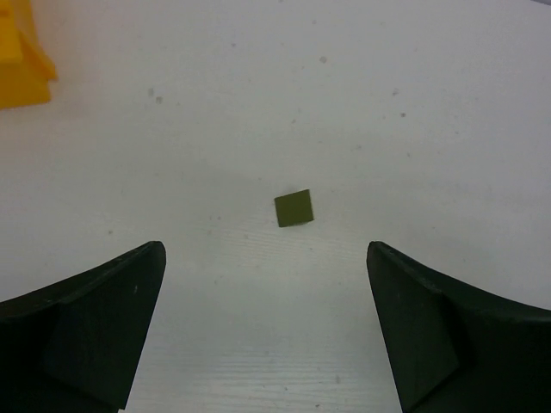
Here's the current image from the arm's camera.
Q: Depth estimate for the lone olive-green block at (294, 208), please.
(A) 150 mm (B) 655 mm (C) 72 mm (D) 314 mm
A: (D)
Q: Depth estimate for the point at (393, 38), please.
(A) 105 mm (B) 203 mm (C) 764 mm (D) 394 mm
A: (D)
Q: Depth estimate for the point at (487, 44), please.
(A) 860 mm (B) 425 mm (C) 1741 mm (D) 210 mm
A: (B)
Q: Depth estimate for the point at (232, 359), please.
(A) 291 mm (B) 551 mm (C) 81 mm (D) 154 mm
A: (A)
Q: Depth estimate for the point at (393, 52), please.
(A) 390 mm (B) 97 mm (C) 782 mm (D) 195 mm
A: (A)
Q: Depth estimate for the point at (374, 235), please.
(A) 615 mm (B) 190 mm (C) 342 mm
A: (C)
